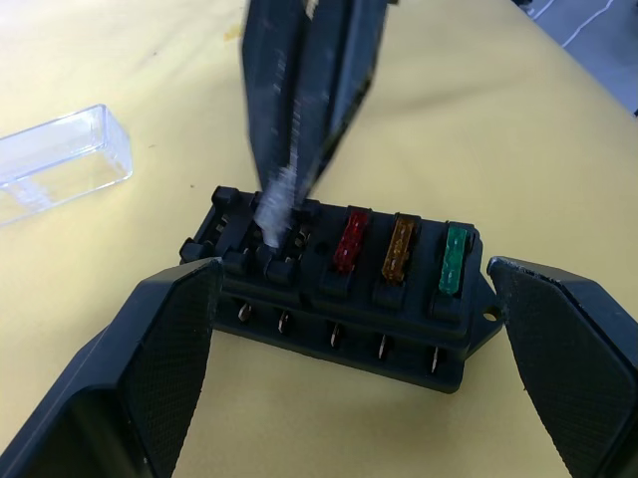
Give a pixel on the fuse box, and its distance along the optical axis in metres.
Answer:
(339,289), 0.115 metres

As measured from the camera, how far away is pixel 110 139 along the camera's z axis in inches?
7.92

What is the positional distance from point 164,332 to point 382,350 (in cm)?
7.9

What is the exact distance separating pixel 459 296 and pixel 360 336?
3.7 centimetres

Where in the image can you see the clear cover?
(60,160)

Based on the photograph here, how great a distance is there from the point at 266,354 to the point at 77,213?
0.405 ft

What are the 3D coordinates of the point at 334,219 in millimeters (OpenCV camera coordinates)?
(5, -6, 131)

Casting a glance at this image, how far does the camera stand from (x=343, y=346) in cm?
13.2

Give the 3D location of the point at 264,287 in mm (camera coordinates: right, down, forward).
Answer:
(-17, 15, 121)

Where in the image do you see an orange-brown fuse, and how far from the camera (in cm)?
(399, 248), 11.9 cm

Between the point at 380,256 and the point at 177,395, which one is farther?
the point at 380,256

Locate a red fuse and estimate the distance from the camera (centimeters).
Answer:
(351,240), 12.2 centimeters

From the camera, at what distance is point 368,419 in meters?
0.123

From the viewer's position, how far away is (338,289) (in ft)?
0.376

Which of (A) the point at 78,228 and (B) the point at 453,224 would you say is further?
(A) the point at 78,228

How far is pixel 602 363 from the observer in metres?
0.061

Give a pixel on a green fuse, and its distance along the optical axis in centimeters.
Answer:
(454, 259), 11.6 centimeters

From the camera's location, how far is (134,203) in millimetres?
188

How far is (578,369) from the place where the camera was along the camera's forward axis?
2.66 inches

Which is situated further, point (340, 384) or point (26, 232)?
point (26, 232)

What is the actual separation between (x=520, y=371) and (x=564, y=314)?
0.026 meters

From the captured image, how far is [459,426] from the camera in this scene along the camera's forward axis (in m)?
0.116
